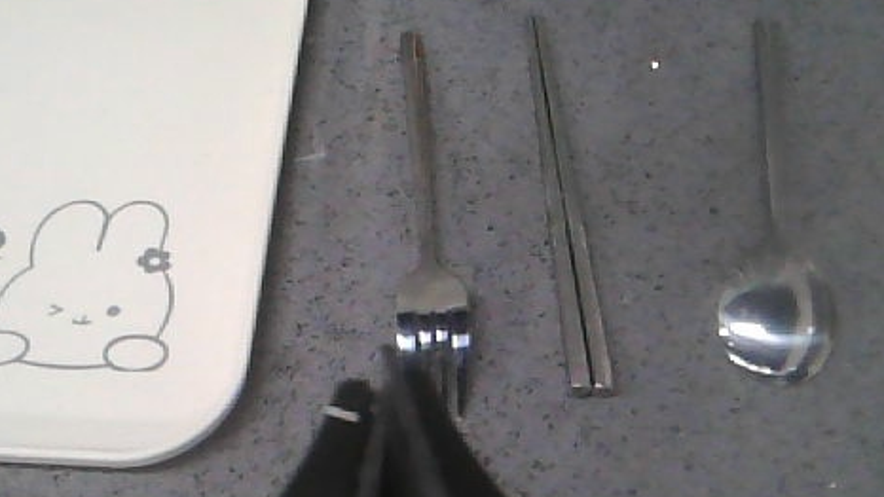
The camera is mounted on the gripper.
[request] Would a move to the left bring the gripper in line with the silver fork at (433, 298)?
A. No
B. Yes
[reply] A. No
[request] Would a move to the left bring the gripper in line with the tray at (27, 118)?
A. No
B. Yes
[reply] B. Yes
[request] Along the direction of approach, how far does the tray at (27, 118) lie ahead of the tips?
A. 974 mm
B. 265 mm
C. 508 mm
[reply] B. 265 mm
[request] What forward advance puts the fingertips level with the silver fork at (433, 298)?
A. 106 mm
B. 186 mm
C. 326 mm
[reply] B. 186 mm
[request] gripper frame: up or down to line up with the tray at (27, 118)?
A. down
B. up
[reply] A. down
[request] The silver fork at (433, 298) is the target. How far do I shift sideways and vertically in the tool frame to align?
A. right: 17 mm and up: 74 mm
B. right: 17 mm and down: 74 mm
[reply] B. right: 17 mm and down: 74 mm
